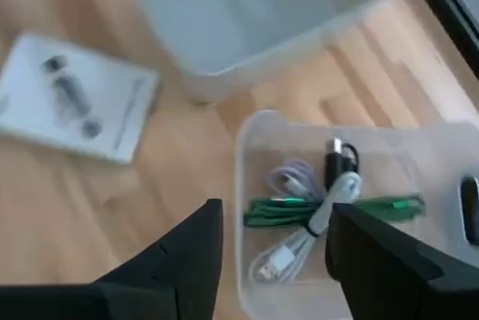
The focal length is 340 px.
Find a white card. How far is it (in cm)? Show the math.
Location: (70, 103)
Endpoints: (57, 147), (83, 47)
Size in pixels = √((83 − 57)² + (147 − 47)²) = 103 px
Real size ≈ 8.6 cm
Distance from the camera = focal length × real size ÷ size in pixels = 340 × 8.6 ÷ 103 = 28.4 cm
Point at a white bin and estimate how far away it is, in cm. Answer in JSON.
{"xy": [420, 160], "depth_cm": 33.1}
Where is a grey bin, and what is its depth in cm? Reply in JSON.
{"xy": [243, 19], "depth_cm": 32.6}
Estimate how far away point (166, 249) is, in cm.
7.1
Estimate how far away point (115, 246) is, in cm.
26.9
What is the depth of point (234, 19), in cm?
32.4
